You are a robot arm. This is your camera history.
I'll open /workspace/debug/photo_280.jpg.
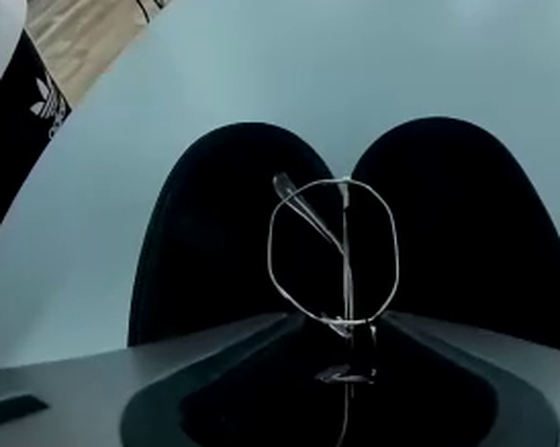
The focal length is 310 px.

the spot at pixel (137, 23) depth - 124.7 cm.
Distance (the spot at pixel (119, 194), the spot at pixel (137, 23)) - 154.2 cm.
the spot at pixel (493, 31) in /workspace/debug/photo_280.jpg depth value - 16.8 cm.
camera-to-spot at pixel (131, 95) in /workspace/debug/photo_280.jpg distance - 17.7 cm.
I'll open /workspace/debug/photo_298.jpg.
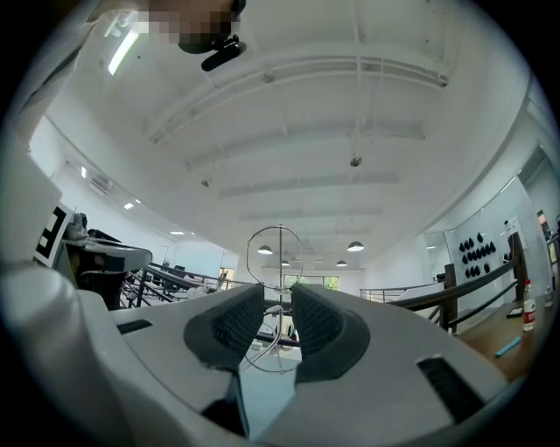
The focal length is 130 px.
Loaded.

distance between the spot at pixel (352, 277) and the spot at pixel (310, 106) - 680.0 cm.
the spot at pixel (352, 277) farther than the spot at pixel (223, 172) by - 243.7 cm.
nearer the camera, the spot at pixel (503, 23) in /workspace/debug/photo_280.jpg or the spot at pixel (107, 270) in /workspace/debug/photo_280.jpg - The spot at pixel (107, 270) in /workspace/debug/photo_280.jpg.
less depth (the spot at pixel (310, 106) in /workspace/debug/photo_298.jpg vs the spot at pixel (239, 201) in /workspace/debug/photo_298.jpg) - The spot at pixel (310, 106) in /workspace/debug/photo_298.jpg.
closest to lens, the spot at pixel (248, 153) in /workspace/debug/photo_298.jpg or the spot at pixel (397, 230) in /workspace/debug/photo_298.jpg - The spot at pixel (248, 153) in /workspace/debug/photo_298.jpg.
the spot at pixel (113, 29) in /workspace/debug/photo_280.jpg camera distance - 124.9 cm.
